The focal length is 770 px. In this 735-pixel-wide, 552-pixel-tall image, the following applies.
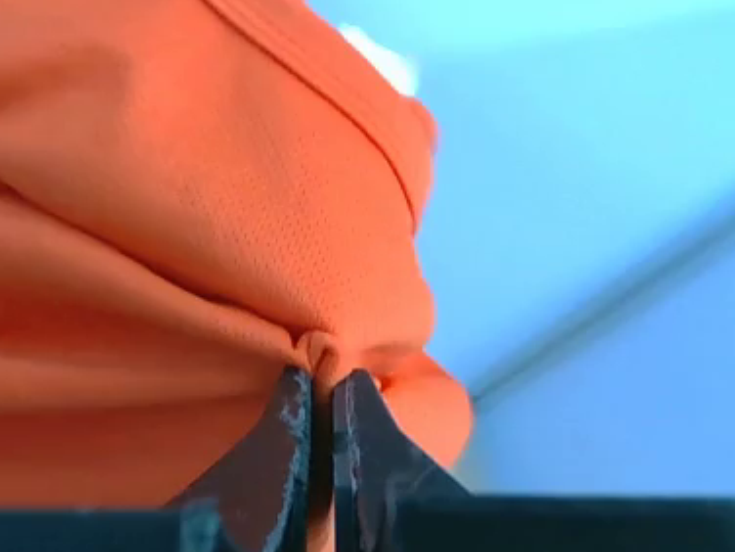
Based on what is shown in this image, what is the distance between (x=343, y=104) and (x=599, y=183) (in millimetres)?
779

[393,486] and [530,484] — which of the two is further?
[530,484]

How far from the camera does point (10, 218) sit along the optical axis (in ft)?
0.515

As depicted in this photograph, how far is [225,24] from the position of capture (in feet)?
0.533

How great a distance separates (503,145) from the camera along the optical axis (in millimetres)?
794

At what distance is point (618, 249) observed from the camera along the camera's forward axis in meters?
1.013

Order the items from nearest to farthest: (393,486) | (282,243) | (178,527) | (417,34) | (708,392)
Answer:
(178,527), (393,486), (282,243), (417,34), (708,392)

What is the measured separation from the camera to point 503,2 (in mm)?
651

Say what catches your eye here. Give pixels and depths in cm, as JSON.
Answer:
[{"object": "orange t-shirt", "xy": [149, 181], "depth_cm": 14.7}]

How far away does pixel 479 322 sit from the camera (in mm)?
1073

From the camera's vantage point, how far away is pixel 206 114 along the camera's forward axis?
0.156 metres

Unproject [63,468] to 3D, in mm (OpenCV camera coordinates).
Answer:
(-66, 42, 165)

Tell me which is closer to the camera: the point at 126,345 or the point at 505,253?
the point at 126,345

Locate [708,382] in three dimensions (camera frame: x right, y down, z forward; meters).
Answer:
(0.419, 0.131, 0.951)

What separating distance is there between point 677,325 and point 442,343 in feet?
1.017

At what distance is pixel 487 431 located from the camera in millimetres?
1170

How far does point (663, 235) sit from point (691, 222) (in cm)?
3.7

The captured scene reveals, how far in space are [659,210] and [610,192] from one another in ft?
0.320
